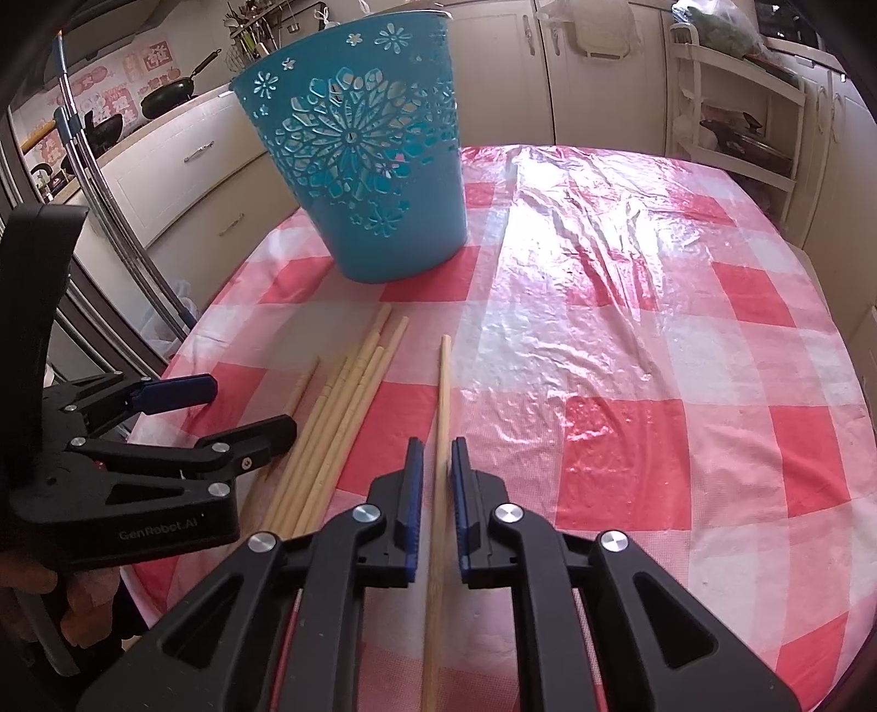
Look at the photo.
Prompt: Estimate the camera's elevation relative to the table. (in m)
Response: Around 0.123 m.

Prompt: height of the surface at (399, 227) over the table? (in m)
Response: Around 0.036 m.

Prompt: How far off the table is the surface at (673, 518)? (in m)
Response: Around 0.000 m.

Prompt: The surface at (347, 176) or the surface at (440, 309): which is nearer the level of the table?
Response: The surface at (440, 309).

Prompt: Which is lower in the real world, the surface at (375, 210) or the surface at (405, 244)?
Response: The surface at (405, 244).

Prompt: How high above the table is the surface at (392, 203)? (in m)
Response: Around 0.052 m.

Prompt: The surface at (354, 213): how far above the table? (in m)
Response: Around 0.052 m.

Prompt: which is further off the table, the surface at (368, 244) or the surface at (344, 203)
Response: The surface at (344, 203).

